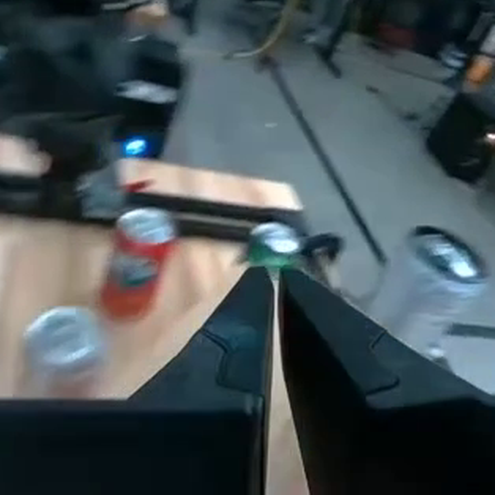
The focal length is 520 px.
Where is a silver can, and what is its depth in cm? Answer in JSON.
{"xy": [66, 346], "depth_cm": 39.4}
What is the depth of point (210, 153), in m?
2.736
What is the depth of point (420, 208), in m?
2.993
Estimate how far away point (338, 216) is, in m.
2.630
